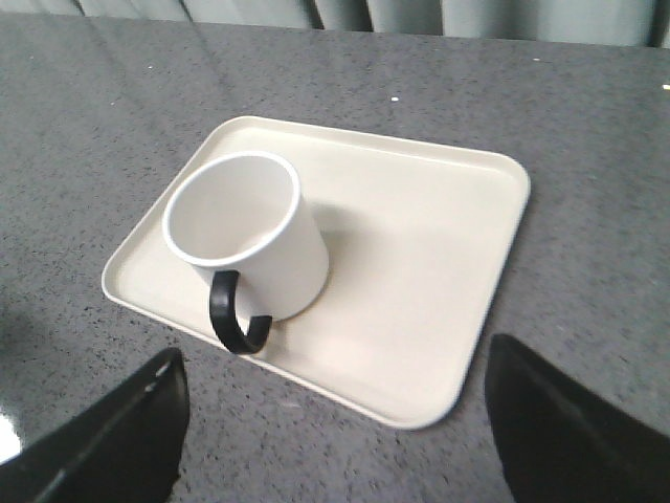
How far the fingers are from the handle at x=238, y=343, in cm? I estimate 20.6cm.
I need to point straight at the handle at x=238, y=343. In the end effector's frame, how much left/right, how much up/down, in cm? Move 5.9cm left and 9.7cm down.
